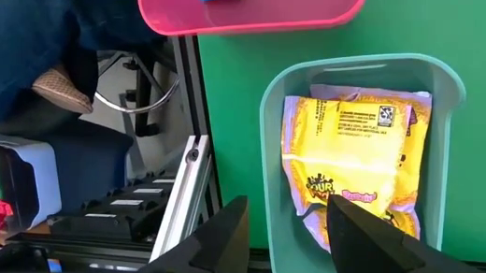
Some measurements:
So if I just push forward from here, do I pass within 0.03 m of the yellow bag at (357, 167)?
no

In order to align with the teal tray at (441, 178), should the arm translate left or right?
right

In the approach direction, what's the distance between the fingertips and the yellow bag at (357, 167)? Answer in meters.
approx. 0.081 m

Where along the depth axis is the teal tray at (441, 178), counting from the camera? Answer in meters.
approx. 0.171 m

